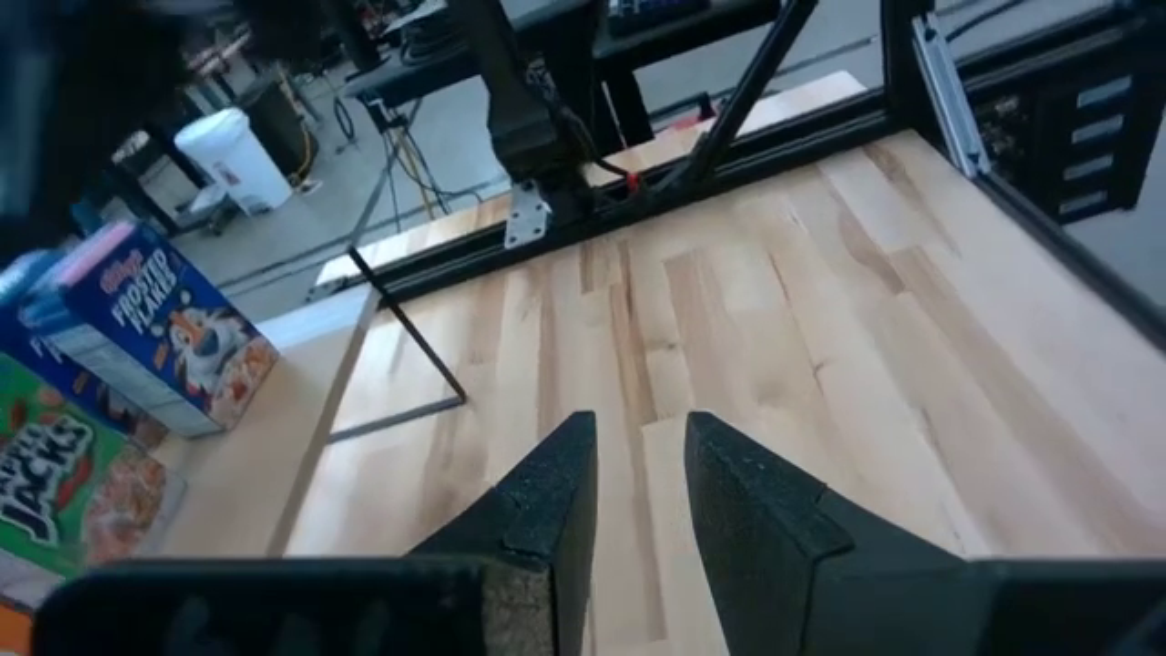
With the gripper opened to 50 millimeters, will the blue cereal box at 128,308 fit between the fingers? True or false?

false

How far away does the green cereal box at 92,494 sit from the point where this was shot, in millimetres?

297

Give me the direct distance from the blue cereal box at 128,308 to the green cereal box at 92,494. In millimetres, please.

102

